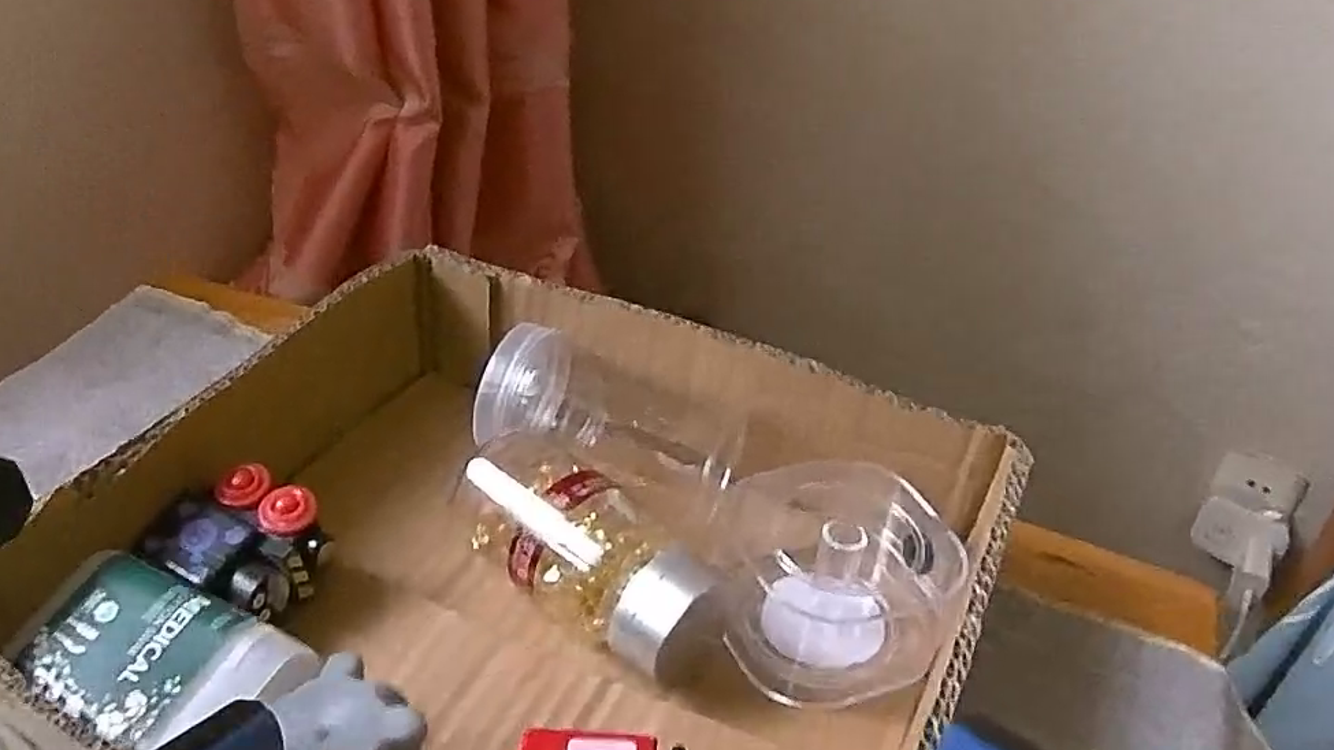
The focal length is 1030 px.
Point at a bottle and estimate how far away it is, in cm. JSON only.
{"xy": [561, 526], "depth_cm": 32.0}
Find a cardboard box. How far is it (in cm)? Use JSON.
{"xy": [356, 403], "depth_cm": 40.5}
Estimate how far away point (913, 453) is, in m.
0.36
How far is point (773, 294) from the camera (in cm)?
97.0
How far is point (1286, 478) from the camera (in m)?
0.78
